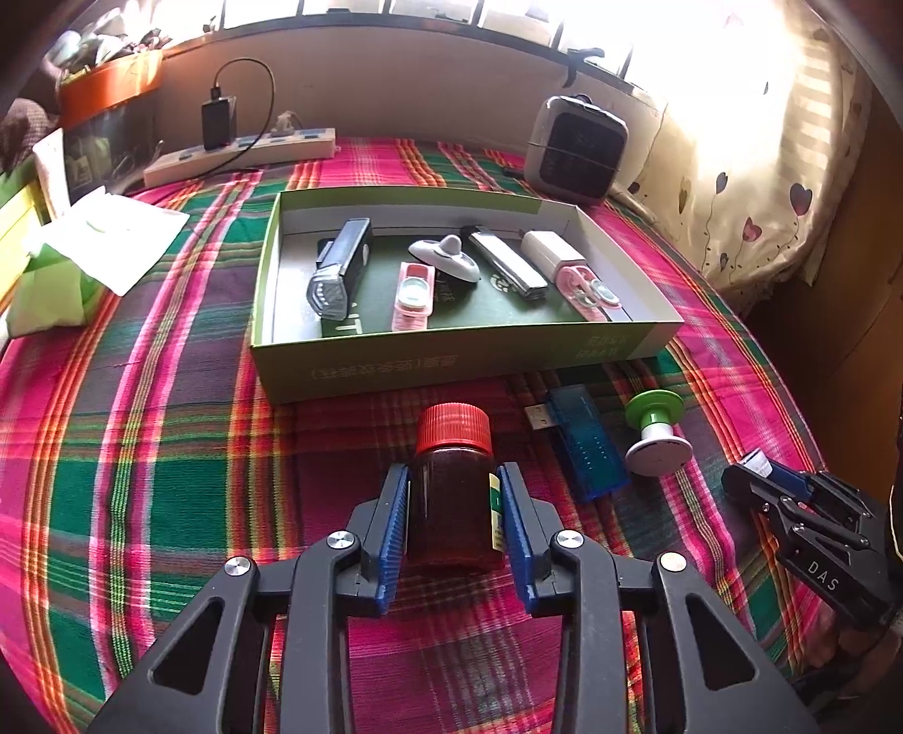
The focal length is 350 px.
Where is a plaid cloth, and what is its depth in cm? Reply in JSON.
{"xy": [158, 373], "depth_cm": 12.9}
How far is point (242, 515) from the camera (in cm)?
10.5
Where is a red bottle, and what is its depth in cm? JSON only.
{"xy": [456, 498], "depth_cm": 10.2}
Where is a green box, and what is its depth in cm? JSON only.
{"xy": [299, 365], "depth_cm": 11.9}
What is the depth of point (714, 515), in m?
0.14
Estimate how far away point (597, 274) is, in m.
0.26
